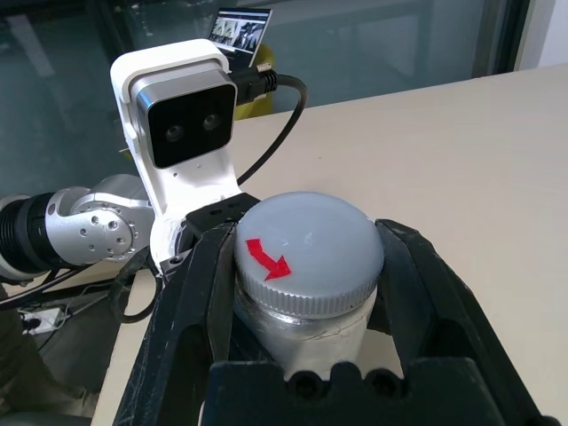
Question: need width of the ribbed whitish-grey round cap
(a) 10.6 centimetres
(b) 2.2 centimetres
(c) 1.0 centimetres
(d) 4.8 centimetres
Answer: d

Question: Depth estimate for the ribbed whitish-grey round cap, please.
(a) 5.4 centimetres
(b) 22.2 centimetres
(c) 2.6 centimetres
(d) 10.9 centimetres
Answer: d

